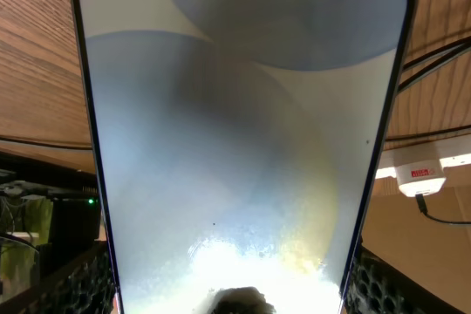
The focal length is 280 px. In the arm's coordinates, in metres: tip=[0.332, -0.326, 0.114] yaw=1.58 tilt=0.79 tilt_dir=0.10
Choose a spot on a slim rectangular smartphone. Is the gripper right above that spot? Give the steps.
Slim rectangular smartphone: at (241, 86)
Going straight down, the gripper lands at: (232, 257)
Error right in the image: about 0.005 m
Error up in the image: about 0.042 m
Image right, in the arm's axes = (cos(yaw), sin(yaw)) = (cos(1.58), sin(1.58)) = (-0.009, 1.000)
Image up, in the arm's axes = (-sin(yaw), cos(yaw)) = (-1.000, -0.009)
Move = error right * image right + error up * image up = 0.005 * (-0.009, 1.000) + 0.042 * (-1.000, -0.009) = (-0.042, 0.005) m
Goal = tip + move = (0.332, -0.326) + (-0.042, 0.005) = (0.290, -0.321) m
Length of the move = sqrt((-0.042)^2 + 0.005^2) = 0.042 m
Lined up (within 0.02 m)? 0.042 >= 0.02, so no
